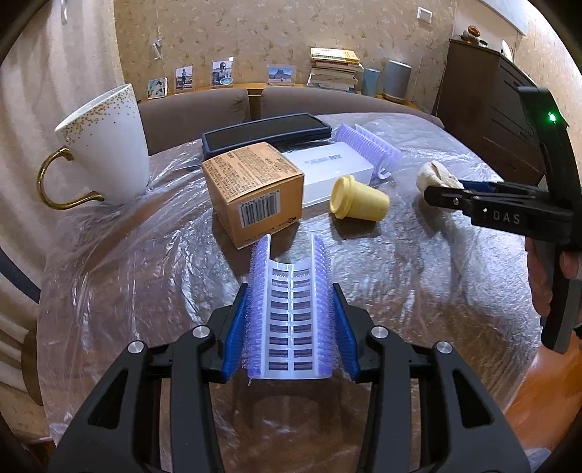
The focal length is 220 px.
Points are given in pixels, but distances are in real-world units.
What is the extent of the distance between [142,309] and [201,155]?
183 mm

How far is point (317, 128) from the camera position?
0.802 feet

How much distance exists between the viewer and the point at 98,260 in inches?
5.67

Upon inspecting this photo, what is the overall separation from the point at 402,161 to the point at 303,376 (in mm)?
265

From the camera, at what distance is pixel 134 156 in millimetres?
166

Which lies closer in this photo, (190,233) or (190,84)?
(190,233)

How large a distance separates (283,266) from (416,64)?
1.416 metres

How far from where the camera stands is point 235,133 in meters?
0.239

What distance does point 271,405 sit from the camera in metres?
0.097

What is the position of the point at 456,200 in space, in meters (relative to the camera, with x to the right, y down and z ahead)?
(0.137, -0.031, 0.144)

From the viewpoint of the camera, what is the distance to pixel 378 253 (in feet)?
0.527

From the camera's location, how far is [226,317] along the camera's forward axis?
8.5cm

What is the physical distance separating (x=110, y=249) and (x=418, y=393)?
0.846 feet

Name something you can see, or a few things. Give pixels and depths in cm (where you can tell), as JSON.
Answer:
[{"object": "yellow plastic cup", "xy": [358, 200], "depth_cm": 16.1}, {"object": "gold handle", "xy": [44, 166]}, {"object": "white plastic box", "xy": [330, 170], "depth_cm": 18.2}, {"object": "brown cardboard box", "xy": [254, 186], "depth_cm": 13.3}, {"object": "dark tablet", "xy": [265, 132], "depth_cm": 23.9}]

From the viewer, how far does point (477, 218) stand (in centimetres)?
12.8

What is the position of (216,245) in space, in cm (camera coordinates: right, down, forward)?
(-5.5, 0.5, 16.1)

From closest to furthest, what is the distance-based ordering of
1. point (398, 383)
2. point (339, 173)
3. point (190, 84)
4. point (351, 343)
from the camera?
point (398, 383) < point (351, 343) < point (339, 173) < point (190, 84)

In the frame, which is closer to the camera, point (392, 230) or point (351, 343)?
point (351, 343)
